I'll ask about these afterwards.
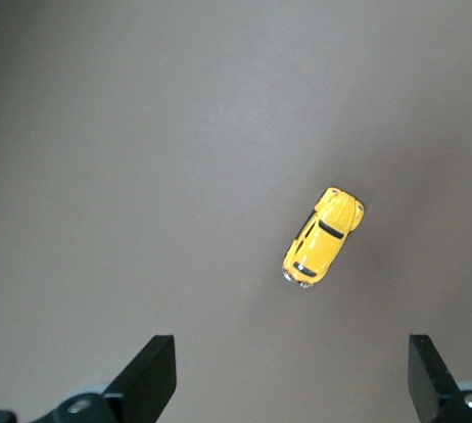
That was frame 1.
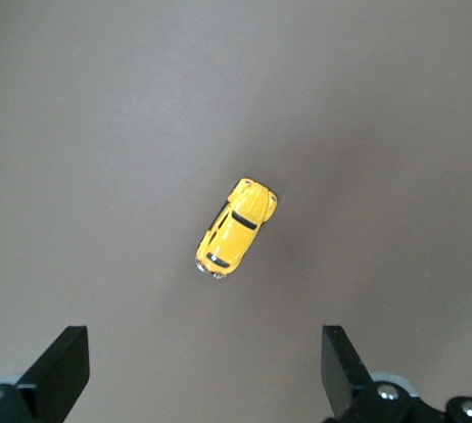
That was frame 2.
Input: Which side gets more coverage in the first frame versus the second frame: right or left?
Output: Left.
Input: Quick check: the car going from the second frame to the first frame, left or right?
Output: Right.
